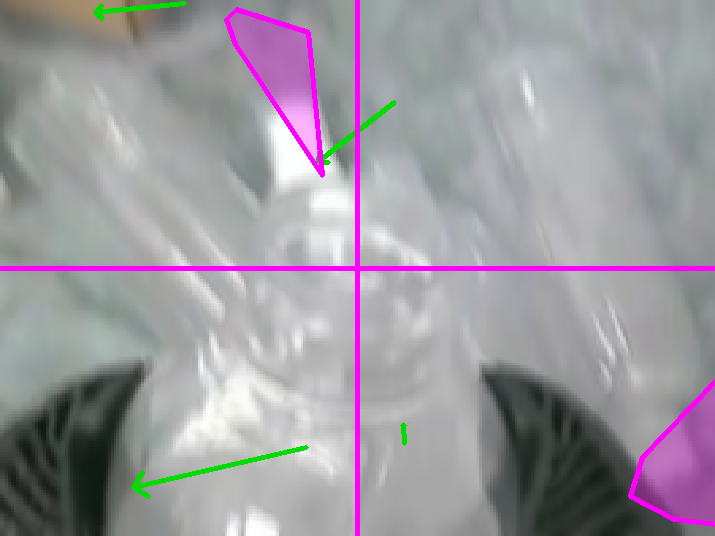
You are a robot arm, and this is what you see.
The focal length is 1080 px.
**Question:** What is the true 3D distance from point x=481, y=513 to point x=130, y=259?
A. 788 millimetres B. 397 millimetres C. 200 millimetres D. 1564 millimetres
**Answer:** C

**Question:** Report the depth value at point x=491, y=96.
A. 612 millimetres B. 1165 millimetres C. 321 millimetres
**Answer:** C

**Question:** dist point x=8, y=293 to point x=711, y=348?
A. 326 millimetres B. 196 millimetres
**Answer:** B

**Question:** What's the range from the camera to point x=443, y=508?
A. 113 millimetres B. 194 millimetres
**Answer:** A

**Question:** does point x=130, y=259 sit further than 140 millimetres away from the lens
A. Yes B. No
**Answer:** A

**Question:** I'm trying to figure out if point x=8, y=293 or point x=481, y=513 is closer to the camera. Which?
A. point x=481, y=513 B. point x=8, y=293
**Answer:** A

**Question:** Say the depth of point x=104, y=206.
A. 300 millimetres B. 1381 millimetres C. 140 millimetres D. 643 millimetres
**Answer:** A

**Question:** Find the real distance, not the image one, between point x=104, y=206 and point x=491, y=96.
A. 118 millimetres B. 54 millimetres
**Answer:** A

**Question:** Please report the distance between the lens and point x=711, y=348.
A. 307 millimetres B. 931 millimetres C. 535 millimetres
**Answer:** A

